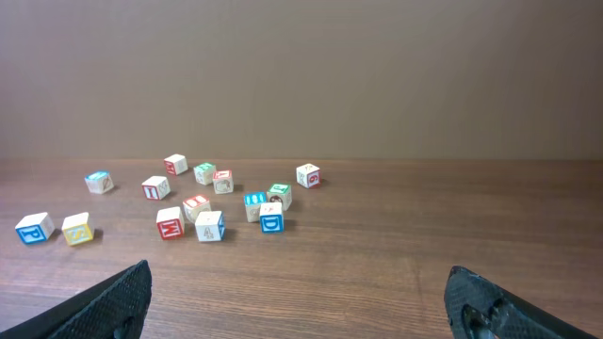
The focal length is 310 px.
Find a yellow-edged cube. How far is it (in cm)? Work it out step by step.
Pixel: (78, 231)
Edges: (73, 216), (81, 242)
Apparent size = sqrt((81 - 73)^2 + (242 - 216)^2) = 27 px
Real size ≈ 3.9 cm
Distance from the camera = focal length * real size / apparent size = 310 * 3.9 / 27 = 44.8 cm
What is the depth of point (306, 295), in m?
0.321
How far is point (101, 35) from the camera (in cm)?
59.1
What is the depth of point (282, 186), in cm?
47.4
